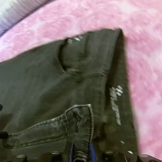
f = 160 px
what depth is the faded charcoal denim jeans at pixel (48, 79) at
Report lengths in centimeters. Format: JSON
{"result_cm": 31.7}
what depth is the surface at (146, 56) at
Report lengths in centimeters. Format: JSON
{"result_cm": 28.8}
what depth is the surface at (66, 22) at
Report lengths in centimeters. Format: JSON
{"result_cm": 47.3}
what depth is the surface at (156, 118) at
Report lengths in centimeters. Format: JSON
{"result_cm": 21.4}
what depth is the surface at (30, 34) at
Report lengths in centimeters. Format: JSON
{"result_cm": 53.4}
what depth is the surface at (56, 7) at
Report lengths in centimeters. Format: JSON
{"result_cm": 57.5}
